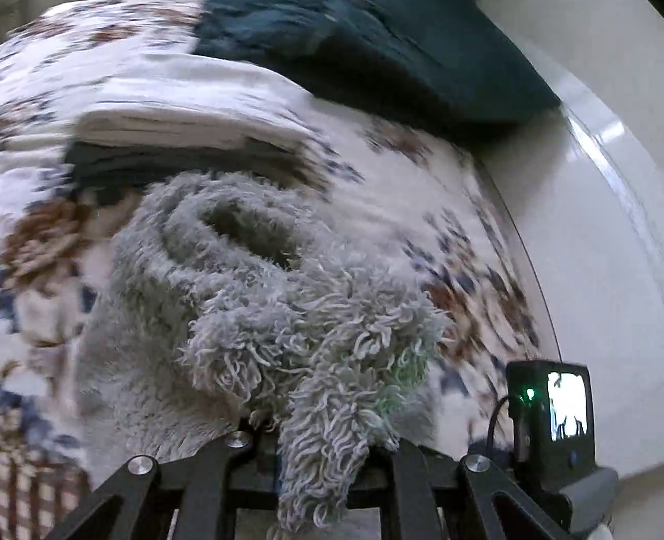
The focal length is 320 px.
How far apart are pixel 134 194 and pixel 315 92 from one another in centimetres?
48.4

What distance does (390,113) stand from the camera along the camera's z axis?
734 millimetres

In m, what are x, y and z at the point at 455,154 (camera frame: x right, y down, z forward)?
(0.358, -0.331, 0.809)

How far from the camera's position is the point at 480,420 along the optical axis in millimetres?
385

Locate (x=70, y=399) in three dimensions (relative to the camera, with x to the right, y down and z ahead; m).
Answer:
(-0.274, 0.133, 0.222)

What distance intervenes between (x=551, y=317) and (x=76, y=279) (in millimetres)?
943

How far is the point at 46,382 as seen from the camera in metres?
0.215

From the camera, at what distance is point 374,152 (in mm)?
632

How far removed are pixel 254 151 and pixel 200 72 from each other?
0.183 m

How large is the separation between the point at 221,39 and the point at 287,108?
18.30 inches

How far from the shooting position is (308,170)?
521mm

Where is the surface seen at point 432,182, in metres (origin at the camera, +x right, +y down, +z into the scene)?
(0.229, -0.198, 0.668)

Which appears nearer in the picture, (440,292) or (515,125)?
(440,292)

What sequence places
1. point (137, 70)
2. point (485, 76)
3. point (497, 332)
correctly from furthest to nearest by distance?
point (485, 76) → point (497, 332) → point (137, 70)

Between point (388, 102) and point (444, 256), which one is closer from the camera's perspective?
point (444, 256)

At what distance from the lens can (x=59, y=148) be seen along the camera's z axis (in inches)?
13.57

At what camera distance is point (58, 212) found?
31.0 cm

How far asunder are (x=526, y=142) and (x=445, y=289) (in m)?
0.656

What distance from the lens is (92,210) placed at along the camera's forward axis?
1.094ft

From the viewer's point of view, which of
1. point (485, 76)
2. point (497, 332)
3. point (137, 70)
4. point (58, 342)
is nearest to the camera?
point (58, 342)

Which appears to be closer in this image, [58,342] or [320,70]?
[58,342]

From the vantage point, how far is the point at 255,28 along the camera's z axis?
2.032 feet

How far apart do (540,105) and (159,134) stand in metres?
0.911
